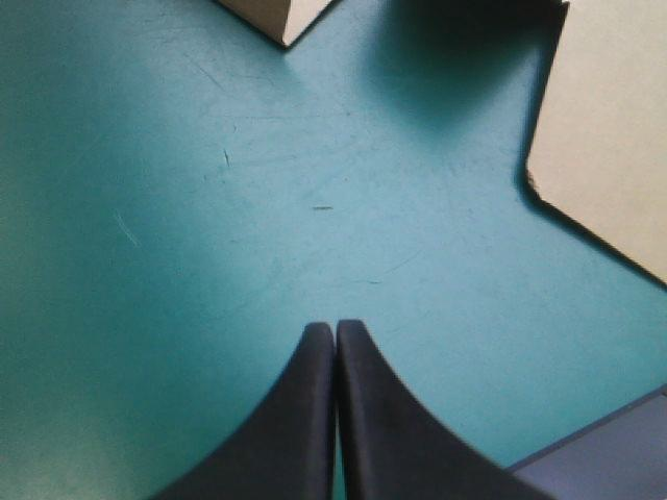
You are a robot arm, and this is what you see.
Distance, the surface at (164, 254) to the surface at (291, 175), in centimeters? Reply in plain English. It's about 6.6 cm.
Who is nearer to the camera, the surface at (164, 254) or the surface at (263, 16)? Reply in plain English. The surface at (164, 254), I think.
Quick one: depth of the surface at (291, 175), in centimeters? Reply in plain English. Roughly 23.9 cm.
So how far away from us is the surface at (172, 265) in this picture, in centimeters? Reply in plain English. Maybe 22.0 cm.
